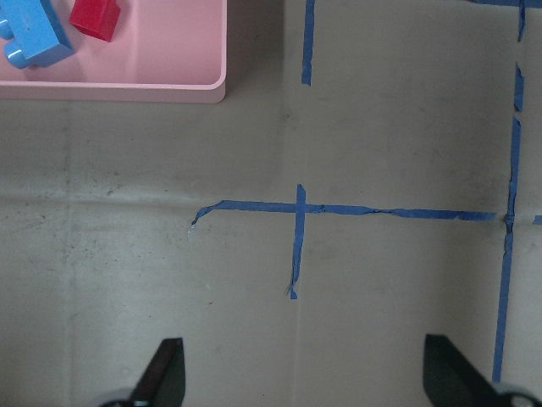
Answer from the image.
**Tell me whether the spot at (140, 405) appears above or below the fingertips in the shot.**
Below.

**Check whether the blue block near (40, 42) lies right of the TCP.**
Nope.

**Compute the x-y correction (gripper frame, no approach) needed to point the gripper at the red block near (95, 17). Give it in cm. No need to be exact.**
Left: 18 centimeters and up: 21 centimeters.

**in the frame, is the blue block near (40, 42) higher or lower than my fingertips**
Higher.

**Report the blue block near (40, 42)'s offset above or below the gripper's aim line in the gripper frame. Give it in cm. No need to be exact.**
Up: 19 centimeters.

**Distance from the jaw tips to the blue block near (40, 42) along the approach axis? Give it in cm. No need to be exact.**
24 centimeters.

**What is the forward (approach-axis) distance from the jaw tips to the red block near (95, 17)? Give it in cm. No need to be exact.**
24 centimeters.

